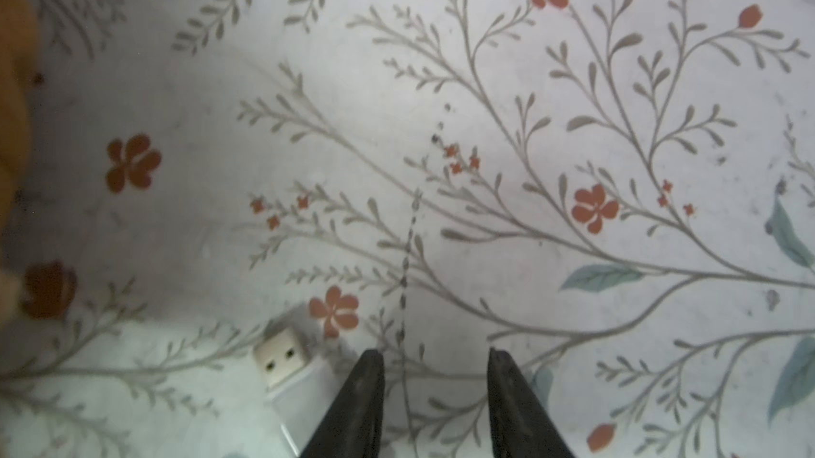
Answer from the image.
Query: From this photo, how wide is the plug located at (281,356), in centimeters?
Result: 1.4 centimeters
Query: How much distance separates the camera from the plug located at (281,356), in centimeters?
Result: 9.6 centimeters
